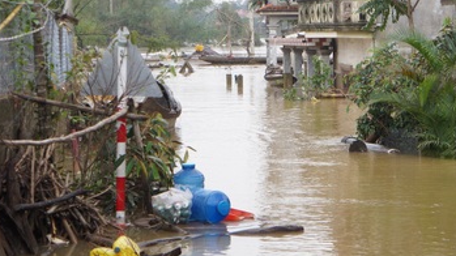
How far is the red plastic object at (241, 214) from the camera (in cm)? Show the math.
Endpoints: (224, 217), (255, 216)
Physical span ~ 36.1 cm
Span in pixels = sqrt((255 - 224)**2 + (217 - 216)**2) = 31 px
Focal length ~ 1110 px
Distance from the camera = focal length * physical span / span in pixels = 1110 * 36.1 / 31 = 1292.6 cm
